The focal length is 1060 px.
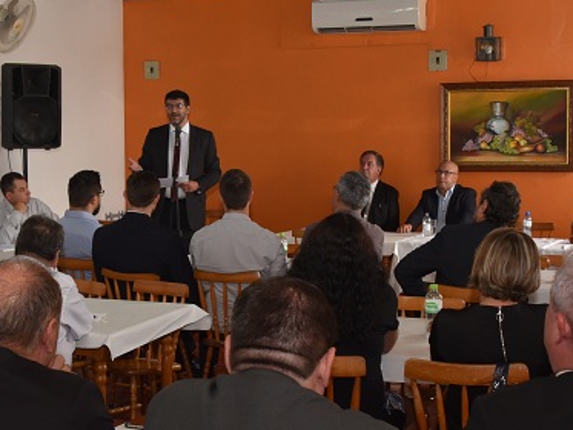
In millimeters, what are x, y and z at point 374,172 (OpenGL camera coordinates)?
(774, 372, -9513)

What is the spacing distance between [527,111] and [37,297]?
7946 millimetres

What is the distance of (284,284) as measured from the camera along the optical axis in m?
2.03

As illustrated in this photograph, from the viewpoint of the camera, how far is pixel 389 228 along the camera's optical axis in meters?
9.77

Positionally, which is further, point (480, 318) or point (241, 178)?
point (241, 178)

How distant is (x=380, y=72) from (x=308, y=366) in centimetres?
848

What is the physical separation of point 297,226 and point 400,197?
110cm

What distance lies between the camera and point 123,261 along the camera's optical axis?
19.0 ft

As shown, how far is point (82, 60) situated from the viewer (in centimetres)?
1048

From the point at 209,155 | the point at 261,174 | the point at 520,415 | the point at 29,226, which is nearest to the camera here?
the point at 520,415

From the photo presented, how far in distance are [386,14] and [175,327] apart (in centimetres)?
558

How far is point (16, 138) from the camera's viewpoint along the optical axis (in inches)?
345

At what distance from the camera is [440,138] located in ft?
32.9

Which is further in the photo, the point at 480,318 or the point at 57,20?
the point at 57,20

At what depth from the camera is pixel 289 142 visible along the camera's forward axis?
10.6 meters

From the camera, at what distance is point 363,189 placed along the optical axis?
6.10m

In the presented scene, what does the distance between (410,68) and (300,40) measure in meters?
1.14

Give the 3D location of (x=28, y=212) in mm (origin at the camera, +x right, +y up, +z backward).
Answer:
(-1976, 18, -8060)

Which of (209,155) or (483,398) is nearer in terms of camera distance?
(483,398)

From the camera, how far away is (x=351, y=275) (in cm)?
381

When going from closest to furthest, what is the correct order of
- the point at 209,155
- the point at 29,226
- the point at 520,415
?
the point at 520,415, the point at 29,226, the point at 209,155

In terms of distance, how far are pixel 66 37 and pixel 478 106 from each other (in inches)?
156

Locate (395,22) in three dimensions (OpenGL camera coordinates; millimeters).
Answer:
(983, 1743, -9779)
